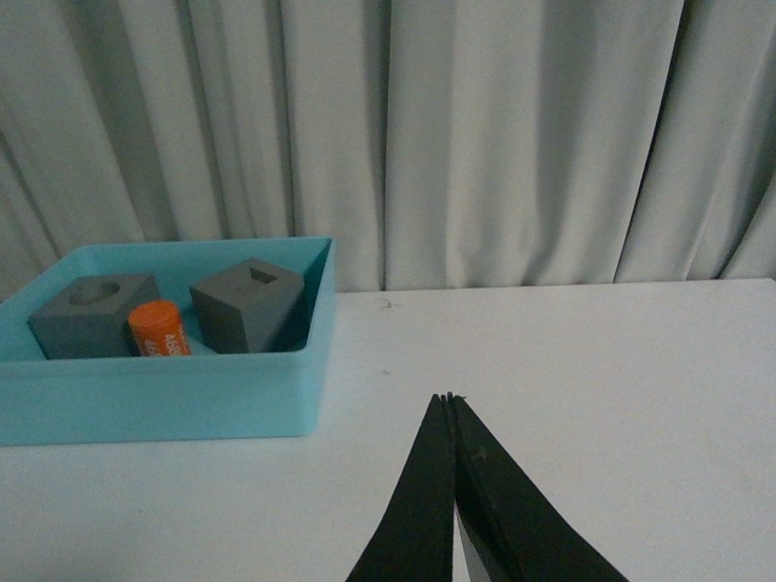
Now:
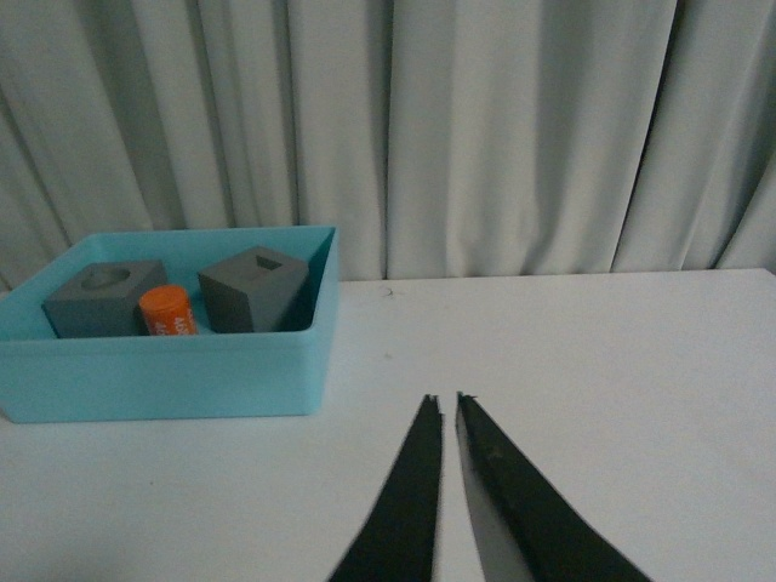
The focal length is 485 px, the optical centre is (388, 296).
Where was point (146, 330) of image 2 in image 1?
[135, 348]
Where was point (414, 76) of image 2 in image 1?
[412, 84]
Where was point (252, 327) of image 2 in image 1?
[246, 343]
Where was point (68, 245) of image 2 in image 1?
[57, 257]
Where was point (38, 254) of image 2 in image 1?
[26, 265]
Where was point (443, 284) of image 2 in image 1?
[442, 295]
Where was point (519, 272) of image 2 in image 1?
[520, 282]
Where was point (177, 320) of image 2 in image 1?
[168, 337]
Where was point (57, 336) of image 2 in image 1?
[44, 355]
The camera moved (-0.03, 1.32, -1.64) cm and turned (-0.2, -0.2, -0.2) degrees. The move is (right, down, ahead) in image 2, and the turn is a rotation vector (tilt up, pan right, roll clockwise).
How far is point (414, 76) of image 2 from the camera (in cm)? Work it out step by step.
Match in image 1: (412, 84)
Lens distortion: small
Corrected for the turn = (412, 84) rotated by (0.2, 0.2, 0.2) degrees = (414, 82)
Parallax in y = 82 - 76 = 6 px, too small to triangulate
Depth: about 52.9 cm
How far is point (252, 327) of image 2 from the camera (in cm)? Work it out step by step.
Match in image 1: (246, 343)
Lens distortion: small
Corrected for the turn = (246, 343) rotated by (0.2, 0.2, 0.2) degrees = (248, 341)
Parallax in y = 341 - 327 = 14 px
Pixels from centre = 341 - 296 = 45 px
Depth = (focal length * move down - pixels from centre * move ahead) / parallax = (485 * 1.32 - 45 * (-1.64)) / 14 = (640.2 - (-73.8)) / 14 = 714 / 14 = 51.0 cm
